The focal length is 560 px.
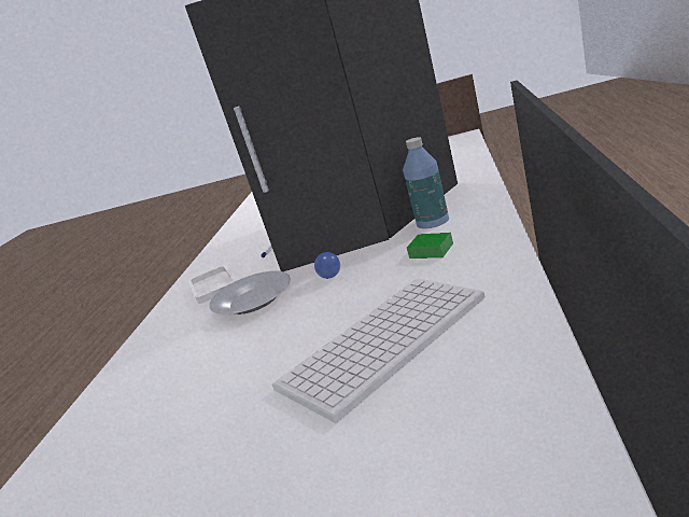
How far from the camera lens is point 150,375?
0.896 m

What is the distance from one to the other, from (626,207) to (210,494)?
0.641 meters

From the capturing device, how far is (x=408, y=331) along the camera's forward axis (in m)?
0.767

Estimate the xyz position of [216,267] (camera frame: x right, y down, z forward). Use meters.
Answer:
(-0.276, 0.020, 1.222)

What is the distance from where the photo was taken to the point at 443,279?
35.88 inches

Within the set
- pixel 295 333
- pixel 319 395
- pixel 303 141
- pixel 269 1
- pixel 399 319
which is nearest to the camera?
pixel 319 395

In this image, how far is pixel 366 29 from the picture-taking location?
1.049 metres

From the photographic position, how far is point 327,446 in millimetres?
629

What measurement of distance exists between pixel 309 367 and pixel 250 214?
35.41 inches

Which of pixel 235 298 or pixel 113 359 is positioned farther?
pixel 235 298

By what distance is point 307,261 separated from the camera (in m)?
1.123

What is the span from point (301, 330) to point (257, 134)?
37.4 centimetres

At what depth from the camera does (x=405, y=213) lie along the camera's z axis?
46.05 inches

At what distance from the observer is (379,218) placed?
1104 mm

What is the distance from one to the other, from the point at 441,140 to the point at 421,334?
638 mm

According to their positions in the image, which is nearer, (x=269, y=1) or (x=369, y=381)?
(x=369, y=381)

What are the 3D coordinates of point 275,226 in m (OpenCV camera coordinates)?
(-0.134, -0.061, 1.090)
